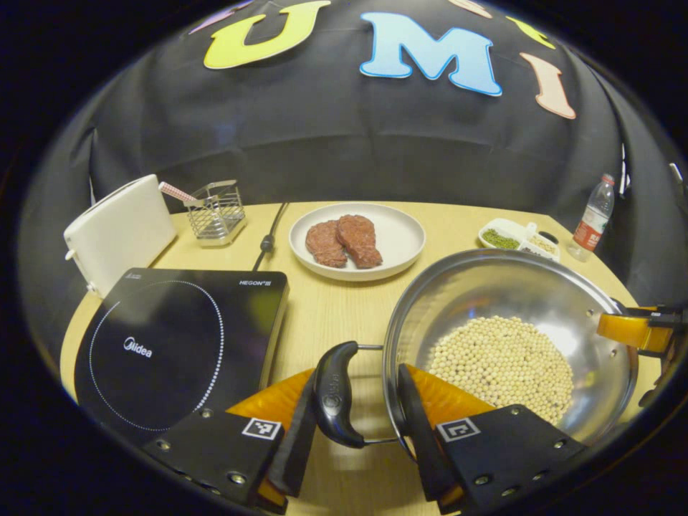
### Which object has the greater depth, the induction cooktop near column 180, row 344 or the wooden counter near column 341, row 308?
The wooden counter.

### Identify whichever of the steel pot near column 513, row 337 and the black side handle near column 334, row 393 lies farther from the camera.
The steel pot.

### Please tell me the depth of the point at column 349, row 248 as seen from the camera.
Around 33.4 centimetres.

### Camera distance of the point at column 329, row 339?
Around 23.4 centimetres.

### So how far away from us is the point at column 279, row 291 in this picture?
Around 22.2 centimetres.

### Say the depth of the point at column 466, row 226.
Around 43.4 centimetres.

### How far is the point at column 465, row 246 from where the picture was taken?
Around 37.1 centimetres.

